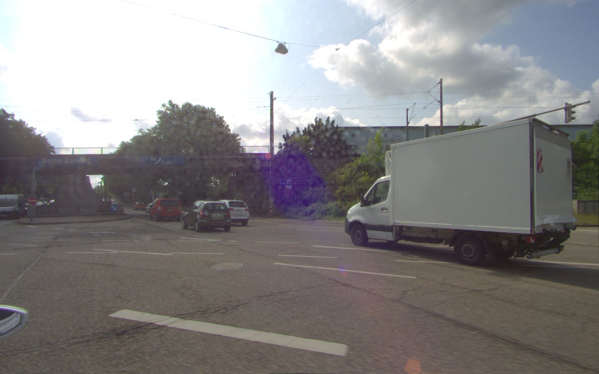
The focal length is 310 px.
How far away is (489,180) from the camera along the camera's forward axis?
671 cm

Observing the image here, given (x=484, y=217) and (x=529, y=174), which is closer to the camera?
(x=529, y=174)

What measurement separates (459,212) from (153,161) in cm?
3375

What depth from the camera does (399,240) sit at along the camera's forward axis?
30.6 feet

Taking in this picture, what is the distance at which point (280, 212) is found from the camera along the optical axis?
102 ft

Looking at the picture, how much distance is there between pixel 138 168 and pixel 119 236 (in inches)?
901

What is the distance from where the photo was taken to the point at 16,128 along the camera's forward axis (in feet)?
206

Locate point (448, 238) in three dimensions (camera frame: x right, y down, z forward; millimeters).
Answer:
(3782, 1120, 7791)

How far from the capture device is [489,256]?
840cm

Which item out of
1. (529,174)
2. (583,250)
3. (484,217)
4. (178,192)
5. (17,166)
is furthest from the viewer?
(178,192)

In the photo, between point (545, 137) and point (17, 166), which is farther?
point (17, 166)

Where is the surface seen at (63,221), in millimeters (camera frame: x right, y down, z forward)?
(-20566, 2437, 26659)

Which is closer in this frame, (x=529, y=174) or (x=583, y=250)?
(x=529, y=174)

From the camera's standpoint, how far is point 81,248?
10.6 m

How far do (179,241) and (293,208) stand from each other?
17883 millimetres

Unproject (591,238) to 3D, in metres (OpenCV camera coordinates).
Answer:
(12.69, 1.91, 13.32)

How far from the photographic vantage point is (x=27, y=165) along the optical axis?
3556cm

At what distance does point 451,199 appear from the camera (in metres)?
7.38

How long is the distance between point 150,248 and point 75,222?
20.7 meters

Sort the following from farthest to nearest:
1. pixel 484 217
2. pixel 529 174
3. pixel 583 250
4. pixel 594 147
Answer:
pixel 594 147
pixel 583 250
pixel 484 217
pixel 529 174

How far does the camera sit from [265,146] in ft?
97.6

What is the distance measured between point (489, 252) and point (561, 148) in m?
3.01

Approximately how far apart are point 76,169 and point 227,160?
16889 millimetres
